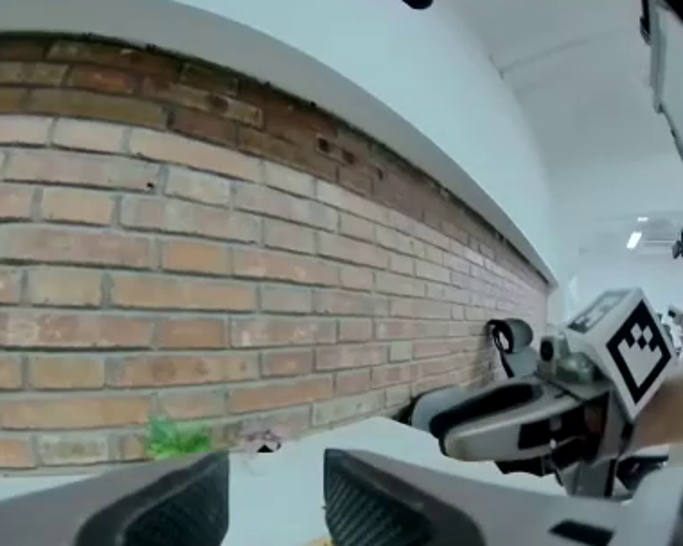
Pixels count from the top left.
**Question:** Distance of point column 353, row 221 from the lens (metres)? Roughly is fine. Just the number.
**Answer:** 0.64

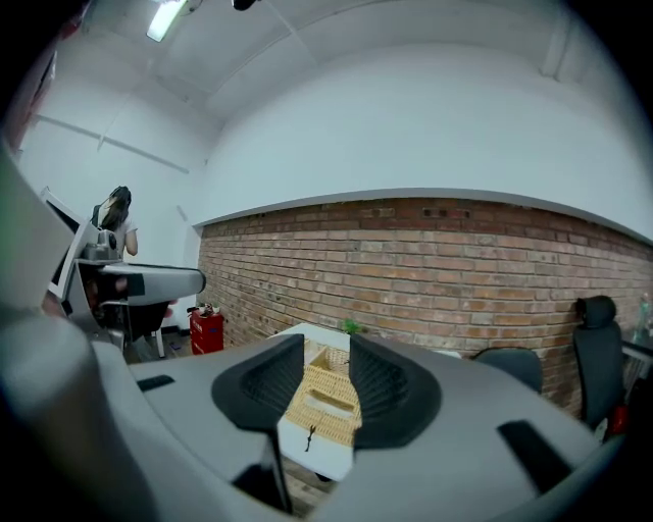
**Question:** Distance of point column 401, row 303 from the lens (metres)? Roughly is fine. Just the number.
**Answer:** 0.64

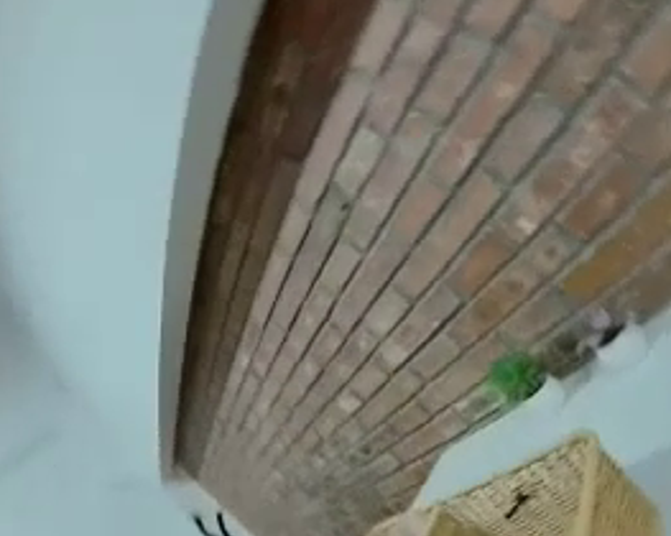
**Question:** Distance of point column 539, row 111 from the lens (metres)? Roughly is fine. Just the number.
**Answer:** 0.43

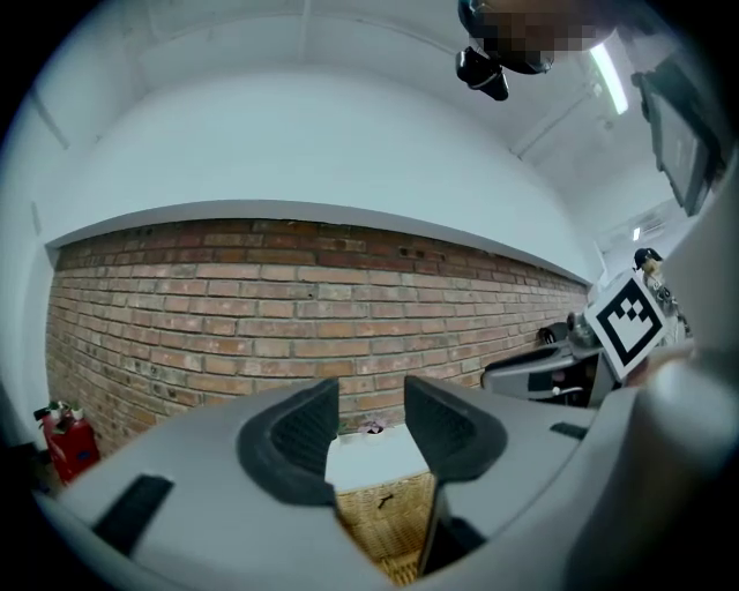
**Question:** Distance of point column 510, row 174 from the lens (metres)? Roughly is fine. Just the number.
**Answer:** 1.01

